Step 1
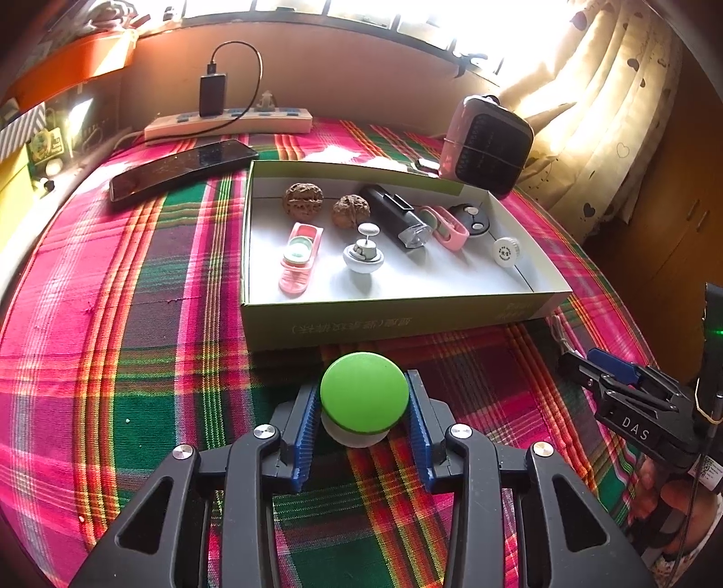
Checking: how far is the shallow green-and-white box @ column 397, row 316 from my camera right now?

13.1 cm

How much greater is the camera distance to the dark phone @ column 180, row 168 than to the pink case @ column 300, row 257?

6.0 cm

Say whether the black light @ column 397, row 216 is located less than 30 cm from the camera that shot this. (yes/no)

yes

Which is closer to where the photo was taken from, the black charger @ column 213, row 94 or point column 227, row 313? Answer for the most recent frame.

point column 227, row 313

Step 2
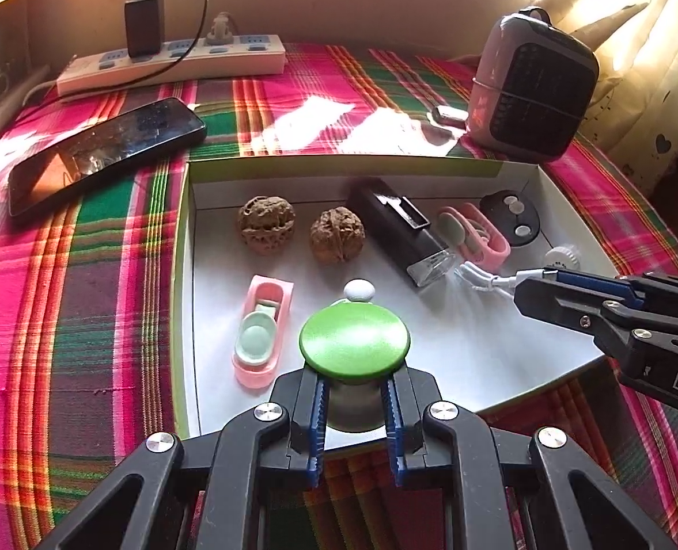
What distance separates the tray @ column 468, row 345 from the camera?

16.8 cm

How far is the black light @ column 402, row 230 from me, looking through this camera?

17.9 cm

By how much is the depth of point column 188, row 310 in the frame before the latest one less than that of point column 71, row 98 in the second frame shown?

12.3 cm

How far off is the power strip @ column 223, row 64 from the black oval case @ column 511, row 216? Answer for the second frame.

30.0 cm

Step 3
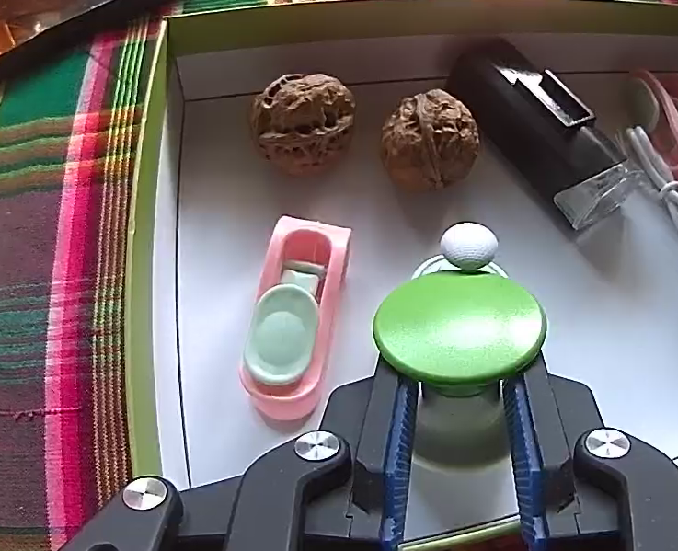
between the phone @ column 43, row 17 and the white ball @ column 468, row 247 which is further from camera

the phone

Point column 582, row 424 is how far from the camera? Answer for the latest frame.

8.3 cm

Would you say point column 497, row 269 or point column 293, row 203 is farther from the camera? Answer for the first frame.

point column 497, row 269

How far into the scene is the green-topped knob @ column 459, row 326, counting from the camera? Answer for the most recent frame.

10.2 cm

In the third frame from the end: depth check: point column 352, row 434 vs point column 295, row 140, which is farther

point column 295, row 140

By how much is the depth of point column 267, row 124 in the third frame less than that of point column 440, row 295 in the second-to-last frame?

3.4 cm

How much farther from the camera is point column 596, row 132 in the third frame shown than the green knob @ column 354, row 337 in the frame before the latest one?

4.5 cm

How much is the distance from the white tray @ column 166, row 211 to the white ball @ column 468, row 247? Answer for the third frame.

7.8 cm

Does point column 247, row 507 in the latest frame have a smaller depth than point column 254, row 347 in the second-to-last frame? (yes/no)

yes

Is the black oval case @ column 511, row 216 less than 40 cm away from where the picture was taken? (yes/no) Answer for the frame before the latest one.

yes

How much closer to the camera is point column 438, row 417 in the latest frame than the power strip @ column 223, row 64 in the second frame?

19.4 cm

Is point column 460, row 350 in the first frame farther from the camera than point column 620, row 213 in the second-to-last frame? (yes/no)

no

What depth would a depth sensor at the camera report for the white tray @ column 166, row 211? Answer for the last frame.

14.3 cm

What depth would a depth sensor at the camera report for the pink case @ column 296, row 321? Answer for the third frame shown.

11.9 cm

